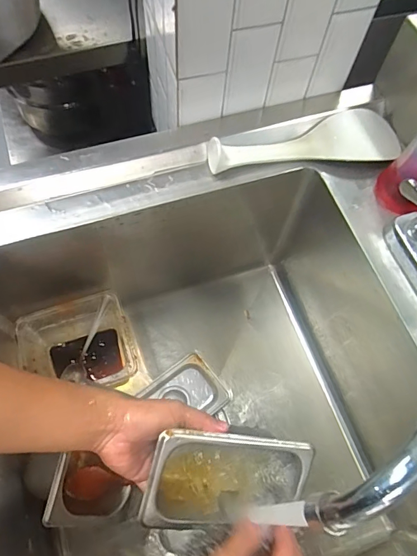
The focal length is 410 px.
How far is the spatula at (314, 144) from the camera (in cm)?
54.7
